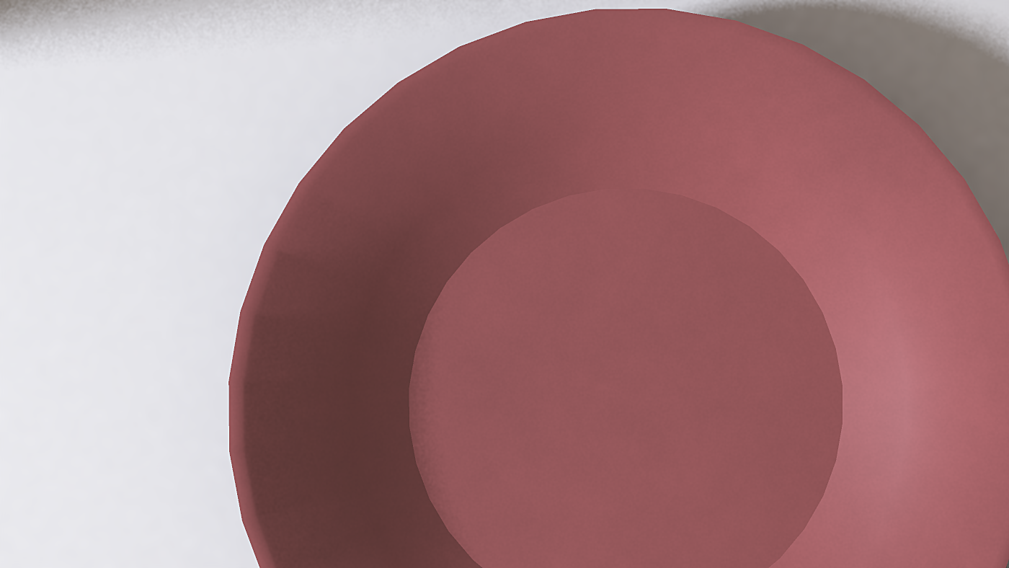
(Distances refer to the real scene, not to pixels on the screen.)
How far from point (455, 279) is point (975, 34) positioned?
13.8cm

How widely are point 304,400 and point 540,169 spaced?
0.253 ft

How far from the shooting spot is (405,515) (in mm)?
354

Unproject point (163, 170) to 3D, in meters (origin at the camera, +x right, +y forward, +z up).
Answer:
(-0.082, 0.360, 0.027)

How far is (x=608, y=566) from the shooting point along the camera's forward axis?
357 millimetres

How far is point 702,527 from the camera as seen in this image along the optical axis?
357 millimetres

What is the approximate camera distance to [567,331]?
35.7 centimetres

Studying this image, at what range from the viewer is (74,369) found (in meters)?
0.361

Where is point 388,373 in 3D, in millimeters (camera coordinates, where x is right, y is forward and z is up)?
(-27, 354, -21)

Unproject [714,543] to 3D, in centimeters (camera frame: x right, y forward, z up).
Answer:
(5.0, 35.7, -6.2)

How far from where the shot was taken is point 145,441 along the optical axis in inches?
14.21

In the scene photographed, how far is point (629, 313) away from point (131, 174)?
0.124 metres

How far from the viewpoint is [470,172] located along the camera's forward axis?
34.9 centimetres

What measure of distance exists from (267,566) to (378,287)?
6.9cm

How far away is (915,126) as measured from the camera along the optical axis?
337mm

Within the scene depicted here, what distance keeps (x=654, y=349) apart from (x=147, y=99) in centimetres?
13.6

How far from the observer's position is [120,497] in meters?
0.361

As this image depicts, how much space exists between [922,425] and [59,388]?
20.5 centimetres
